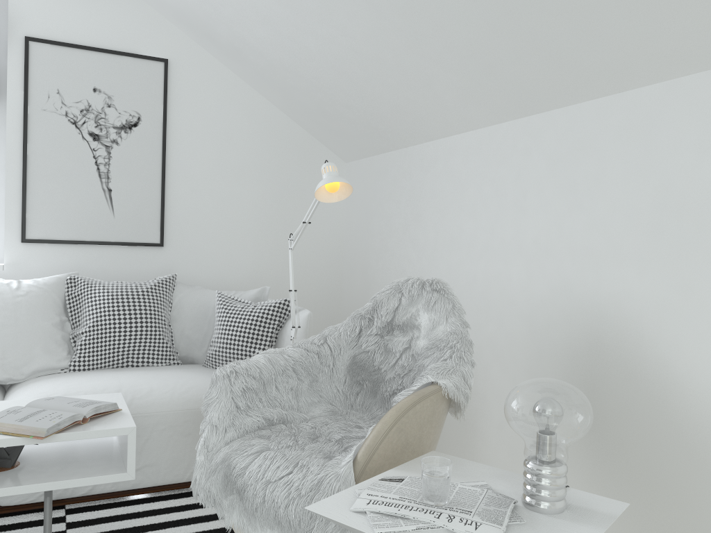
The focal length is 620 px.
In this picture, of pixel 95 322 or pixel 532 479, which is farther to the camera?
pixel 95 322

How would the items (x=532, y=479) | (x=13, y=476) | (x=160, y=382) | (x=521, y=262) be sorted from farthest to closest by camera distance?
(x=160, y=382) > (x=521, y=262) > (x=13, y=476) > (x=532, y=479)

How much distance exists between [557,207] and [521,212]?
20 centimetres

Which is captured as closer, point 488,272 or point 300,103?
point 488,272

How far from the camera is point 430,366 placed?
1999mm

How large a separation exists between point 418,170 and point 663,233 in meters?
1.51

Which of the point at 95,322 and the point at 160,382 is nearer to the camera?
the point at 160,382

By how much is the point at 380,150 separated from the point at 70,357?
1.97 metres

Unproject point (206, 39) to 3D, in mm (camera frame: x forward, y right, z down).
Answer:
(3478, -841, -1281)

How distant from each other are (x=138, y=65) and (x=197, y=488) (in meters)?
2.53

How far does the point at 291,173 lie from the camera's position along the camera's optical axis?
3.88 meters

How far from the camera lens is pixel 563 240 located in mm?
2311

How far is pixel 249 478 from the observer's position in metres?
1.73

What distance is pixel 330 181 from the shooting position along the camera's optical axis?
2.13 m

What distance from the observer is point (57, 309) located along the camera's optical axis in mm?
2908

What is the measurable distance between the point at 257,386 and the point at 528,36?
58.2 inches

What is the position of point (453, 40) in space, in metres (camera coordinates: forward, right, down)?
(2.31, 0.37, -0.85)

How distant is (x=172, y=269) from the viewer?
3583 mm

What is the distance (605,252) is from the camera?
213 centimetres

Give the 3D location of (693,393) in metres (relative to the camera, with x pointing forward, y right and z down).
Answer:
(1.83, 1.01, 0.38)

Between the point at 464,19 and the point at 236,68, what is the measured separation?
1826mm

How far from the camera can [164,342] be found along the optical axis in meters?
3.00

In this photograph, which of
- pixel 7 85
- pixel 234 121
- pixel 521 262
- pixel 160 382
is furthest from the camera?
pixel 234 121
